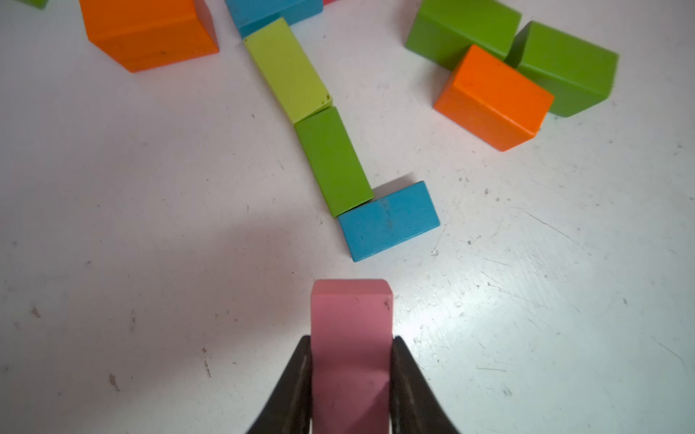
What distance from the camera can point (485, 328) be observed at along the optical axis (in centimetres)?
16.6

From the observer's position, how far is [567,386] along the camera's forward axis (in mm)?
167

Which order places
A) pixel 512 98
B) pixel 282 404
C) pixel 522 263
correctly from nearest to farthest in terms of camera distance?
pixel 282 404 → pixel 512 98 → pixel 522 263

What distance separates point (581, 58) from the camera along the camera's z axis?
14.9 cm

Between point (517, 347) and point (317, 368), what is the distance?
0.511ft

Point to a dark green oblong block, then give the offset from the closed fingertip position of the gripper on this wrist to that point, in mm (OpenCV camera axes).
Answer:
(333,162), offset (-9, -80, 56)

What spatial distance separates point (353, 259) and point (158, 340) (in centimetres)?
13.2

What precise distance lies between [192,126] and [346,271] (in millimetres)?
136

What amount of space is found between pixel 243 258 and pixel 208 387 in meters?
0.078

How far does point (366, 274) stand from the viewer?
0.163 metres

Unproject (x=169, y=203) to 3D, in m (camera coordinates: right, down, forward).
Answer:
(-0.116, -0.006, 0.157)

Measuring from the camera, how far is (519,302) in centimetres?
16.8

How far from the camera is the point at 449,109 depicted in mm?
162

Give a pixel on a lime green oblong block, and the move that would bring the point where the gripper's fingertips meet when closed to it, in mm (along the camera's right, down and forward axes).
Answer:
(288,70), offset (-38, -134, 57)

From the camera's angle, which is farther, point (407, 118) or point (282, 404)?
point (407, 118)

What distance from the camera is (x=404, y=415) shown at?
0.235ft

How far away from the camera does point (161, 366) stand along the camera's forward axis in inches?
5.96

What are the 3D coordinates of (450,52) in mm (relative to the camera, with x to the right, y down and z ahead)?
(68, -100, 161)

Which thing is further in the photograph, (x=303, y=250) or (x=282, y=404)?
(x=303, y=250)

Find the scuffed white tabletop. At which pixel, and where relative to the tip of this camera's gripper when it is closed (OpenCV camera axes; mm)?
[132,226], offset (-139, -43, 60)

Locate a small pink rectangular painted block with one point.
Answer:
(352, 312)
